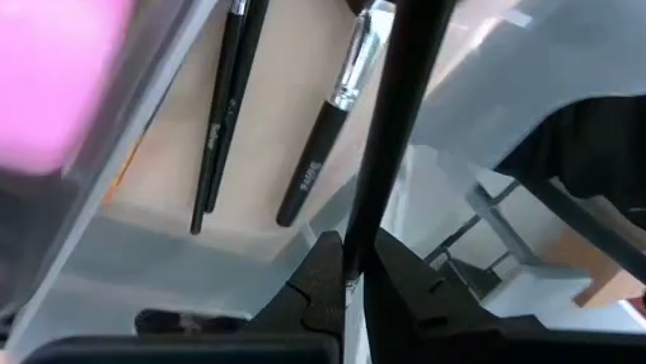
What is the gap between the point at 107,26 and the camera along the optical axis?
6.9cm

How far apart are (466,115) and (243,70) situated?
0.133 meters

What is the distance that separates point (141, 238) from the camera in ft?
0.640

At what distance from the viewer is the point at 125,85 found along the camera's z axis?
75mm

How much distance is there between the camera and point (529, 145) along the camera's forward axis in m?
0.643

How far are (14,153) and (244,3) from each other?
0.304ft

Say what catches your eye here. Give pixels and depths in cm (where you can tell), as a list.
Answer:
- pink bottle (8, 50): 6.2 cm
- thin dark brush (399, 120)

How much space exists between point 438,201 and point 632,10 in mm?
96

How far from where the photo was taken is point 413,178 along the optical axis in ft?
0.639

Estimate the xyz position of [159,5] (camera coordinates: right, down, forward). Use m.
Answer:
(-0.029, -0.032, 0.072)

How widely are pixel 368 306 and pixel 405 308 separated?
0.065 ft

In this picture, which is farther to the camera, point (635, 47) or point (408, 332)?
point (635, 47)

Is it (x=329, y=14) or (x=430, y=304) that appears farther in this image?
(x=329, y=14)

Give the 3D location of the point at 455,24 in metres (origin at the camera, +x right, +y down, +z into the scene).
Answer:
(0.061, -0.072, 0.189)

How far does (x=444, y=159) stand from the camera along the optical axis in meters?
0.184

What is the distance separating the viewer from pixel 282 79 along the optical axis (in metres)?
0.168

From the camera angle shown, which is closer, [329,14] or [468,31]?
[329,14]

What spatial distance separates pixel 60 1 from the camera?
64mm
